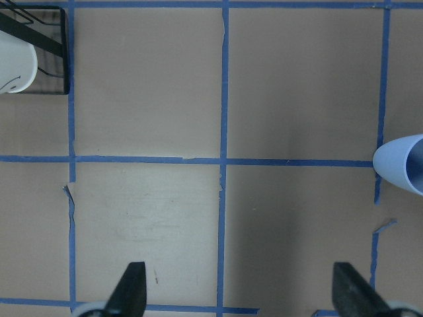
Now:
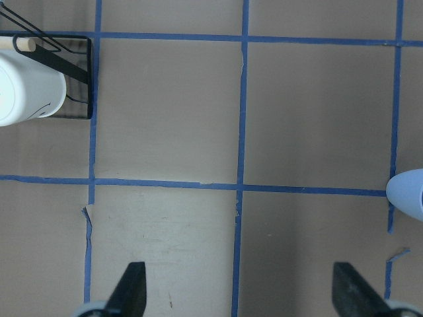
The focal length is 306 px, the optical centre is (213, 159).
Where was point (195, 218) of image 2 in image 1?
[178, 193]
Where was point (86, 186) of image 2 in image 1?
[67, 164]
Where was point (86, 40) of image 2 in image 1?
[60, 11]
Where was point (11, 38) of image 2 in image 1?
out of view
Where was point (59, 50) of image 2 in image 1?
[32, 22]
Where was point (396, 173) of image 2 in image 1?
[384, 142]
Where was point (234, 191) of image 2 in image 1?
[218, 166]
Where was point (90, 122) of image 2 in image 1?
[68, 98]
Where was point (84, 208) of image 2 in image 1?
[65, 186]
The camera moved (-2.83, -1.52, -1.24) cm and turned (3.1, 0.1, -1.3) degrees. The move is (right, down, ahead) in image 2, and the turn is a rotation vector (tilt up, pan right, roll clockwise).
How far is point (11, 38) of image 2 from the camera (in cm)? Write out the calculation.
In image 1: out of view, so can't triangulate
Depth ≈ 31.4 cm
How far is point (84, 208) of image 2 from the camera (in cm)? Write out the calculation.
In image 1: (65, 186)
Lens distortion: small
Without the rotation = (65, 186) rotated by (-3.1, -0.1, 1.3) degrees = (63, 199)
Shift in x = 63 − 84 = -21 px
Pixels from centre = 63 − 213 = -150 px
Depth = (focal length × move right − pixels from centre × move ahead) ÷ shift = (306 × (-2.83) − (-150) × (-1.24)) ÷ (-21) = (-865.98 − 186) ÷ (-21) = -1051.98 ÷ (-21) = 50.1 cm
